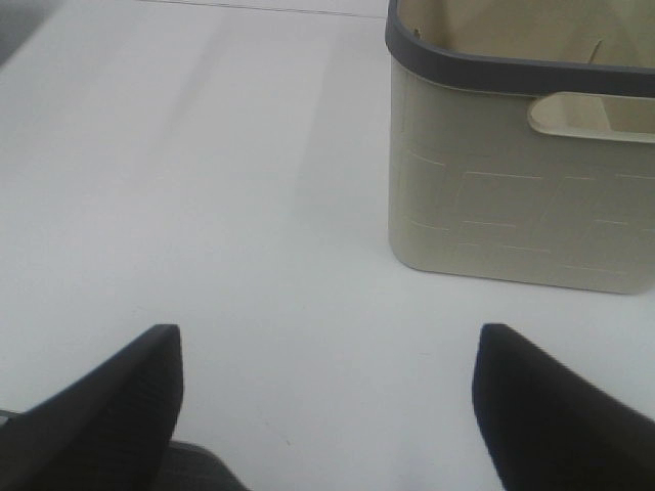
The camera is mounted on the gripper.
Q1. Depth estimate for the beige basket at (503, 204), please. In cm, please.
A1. 34.1 cm

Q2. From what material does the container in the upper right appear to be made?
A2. It appears to be made of plastic.

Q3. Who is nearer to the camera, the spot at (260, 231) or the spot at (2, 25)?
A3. the spot at (260, 231)

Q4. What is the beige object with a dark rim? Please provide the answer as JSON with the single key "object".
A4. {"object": "storage bin"}

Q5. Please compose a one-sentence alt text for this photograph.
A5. A beige bin with a dark rim stands on a plain white surface, with dark gripper fingers visible at the bottom of the frame.

